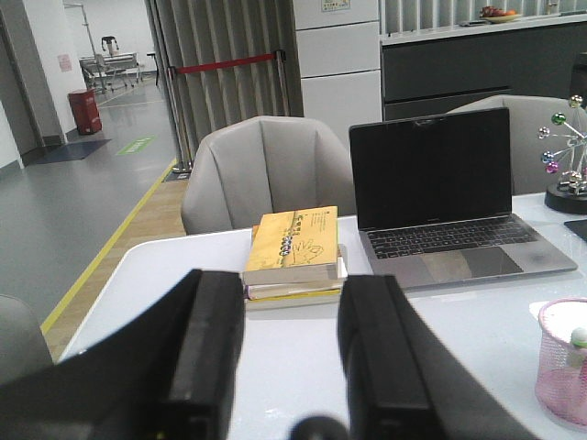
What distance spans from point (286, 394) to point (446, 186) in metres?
0.518

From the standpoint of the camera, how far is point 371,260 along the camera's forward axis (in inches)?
30.63

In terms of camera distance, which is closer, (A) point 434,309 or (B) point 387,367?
(B) point 387,367

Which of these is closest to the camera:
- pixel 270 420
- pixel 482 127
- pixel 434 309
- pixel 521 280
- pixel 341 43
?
pixel 270 420

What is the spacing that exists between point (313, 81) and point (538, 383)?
9.984 ft

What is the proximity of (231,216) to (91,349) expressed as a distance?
1138 millimetres

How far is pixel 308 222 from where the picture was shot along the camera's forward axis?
0.813 meters

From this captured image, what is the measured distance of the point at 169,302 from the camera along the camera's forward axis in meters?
0.095

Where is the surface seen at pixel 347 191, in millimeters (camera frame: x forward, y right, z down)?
(1152, 135, -22)

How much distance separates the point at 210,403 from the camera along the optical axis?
0.244ft

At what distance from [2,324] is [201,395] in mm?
807

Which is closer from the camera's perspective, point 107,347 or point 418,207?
point 107,347

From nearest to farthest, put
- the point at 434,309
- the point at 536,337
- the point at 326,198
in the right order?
the point at 536,337, the point at 434,309, the point at 326,198

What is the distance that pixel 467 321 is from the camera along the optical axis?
0.619 m

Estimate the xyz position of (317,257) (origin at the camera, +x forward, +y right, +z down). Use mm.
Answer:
(691, 36, 89)

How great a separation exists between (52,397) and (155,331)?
0.022m

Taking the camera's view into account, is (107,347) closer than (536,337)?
Yes

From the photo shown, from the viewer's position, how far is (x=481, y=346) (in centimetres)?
57.3

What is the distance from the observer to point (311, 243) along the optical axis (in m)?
0.734

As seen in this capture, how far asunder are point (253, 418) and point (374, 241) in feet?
1.366

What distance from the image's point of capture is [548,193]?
0.913 meters

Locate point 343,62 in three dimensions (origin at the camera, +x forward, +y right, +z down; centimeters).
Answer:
(326.7, 35.6, -99.1)

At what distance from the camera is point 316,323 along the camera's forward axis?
65.2 cm
